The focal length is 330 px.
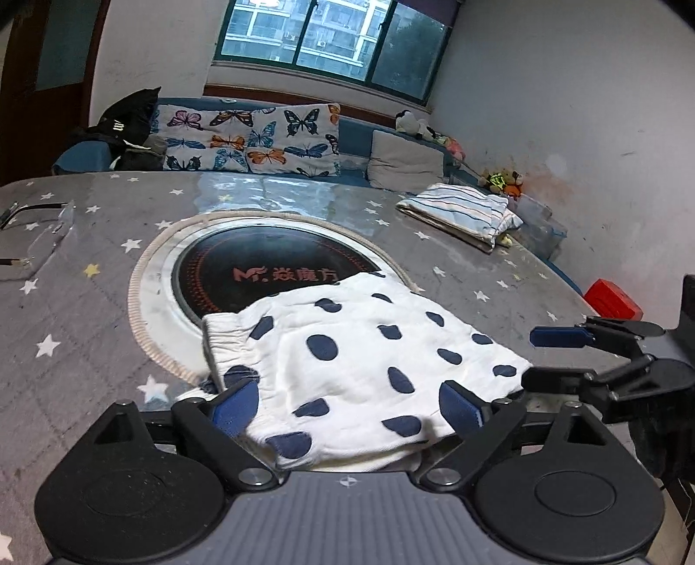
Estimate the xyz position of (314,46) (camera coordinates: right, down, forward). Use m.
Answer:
(-0.288, -2.195, 2.089)

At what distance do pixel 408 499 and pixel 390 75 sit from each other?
3260mm

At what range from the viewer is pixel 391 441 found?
14.8 centimetres

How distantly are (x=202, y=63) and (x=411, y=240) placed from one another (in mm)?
1952

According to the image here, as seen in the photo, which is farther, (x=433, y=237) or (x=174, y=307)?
(x=433, y=237)

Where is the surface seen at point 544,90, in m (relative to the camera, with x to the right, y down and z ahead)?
(1.354, -1.478, 1.555)

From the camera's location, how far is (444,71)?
7.953 feet

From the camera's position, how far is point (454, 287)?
0.40 meters

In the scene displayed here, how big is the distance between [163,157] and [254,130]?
56.3 centimetres

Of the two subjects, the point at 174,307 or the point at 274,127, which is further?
the point at 274,127

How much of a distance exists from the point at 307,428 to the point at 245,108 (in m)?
1.94

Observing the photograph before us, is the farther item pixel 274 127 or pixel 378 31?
pixel 378 31

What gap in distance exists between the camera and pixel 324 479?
0.198 ft

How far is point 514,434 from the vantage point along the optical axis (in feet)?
0.27

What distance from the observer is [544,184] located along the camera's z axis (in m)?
1.73

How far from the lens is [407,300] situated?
11.59 inches

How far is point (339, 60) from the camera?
2.24m

